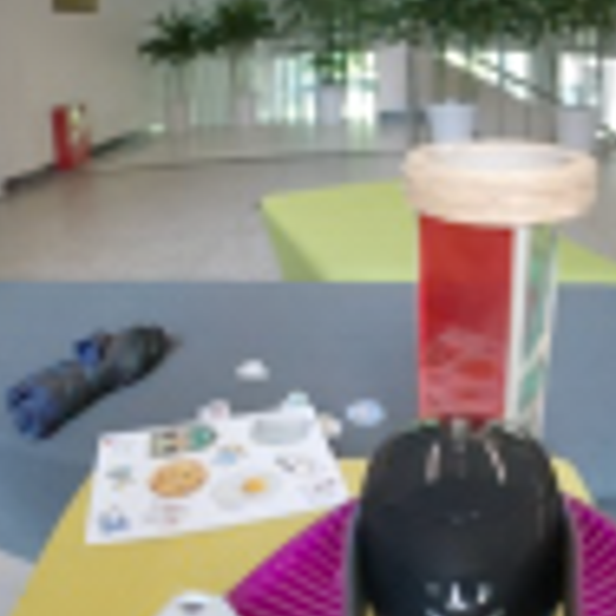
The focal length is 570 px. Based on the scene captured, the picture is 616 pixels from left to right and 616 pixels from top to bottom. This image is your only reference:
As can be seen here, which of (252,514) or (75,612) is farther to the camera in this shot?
(252,514)

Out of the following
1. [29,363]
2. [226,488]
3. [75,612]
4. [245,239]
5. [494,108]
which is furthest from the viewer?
[494,108]

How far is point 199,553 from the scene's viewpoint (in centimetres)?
38.2

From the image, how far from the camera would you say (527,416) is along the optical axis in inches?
12.92

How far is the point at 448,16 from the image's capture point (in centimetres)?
350.8

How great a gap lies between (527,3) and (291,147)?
7.429ft

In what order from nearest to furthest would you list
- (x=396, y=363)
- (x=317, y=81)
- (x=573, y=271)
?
1. (x=396, y=363)
2. (x=573, y=271)
3. (x=317, y=81)

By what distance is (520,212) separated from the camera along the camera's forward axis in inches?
9.91

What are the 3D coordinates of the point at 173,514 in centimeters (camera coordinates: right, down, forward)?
(-11.2, 15.9, 42.1)

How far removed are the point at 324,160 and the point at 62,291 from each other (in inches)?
134.34

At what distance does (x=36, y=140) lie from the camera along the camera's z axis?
473.4 cm

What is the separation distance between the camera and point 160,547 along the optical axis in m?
0.390

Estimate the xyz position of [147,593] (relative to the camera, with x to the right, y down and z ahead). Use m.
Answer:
(-0.122, 0.194, 0.350)

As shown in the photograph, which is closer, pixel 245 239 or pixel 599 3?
pixel 245 239

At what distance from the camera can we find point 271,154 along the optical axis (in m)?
4.613

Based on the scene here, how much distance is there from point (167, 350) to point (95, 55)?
224.40 inches

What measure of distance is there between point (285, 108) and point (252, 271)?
4.440 meters

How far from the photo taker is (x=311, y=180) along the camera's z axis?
12.023ft

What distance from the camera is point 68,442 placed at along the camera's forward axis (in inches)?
23.75

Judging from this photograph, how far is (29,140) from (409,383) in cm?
511.1

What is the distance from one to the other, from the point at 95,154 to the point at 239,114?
1.699 meters

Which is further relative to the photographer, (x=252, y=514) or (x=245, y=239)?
(x=245, y=239)

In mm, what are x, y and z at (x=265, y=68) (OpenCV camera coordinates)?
(-573, -2616, 5997)
